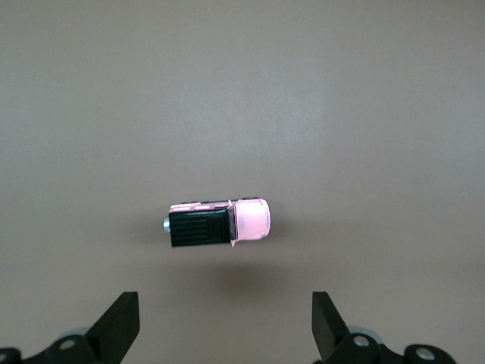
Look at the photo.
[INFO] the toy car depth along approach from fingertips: 186 millimeters
